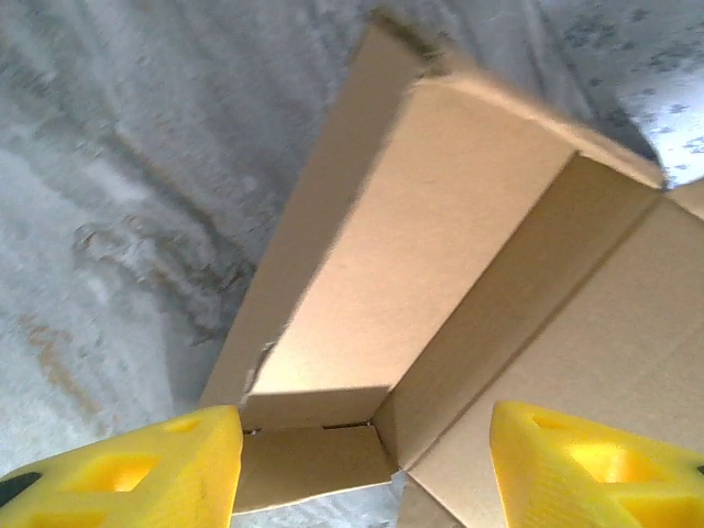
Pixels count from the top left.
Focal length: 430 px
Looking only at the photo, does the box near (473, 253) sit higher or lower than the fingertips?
Higher
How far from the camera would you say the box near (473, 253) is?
Approximately 276 mm
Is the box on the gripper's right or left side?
Right
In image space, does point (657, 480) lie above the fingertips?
No
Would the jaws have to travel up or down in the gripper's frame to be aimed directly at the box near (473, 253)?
Down
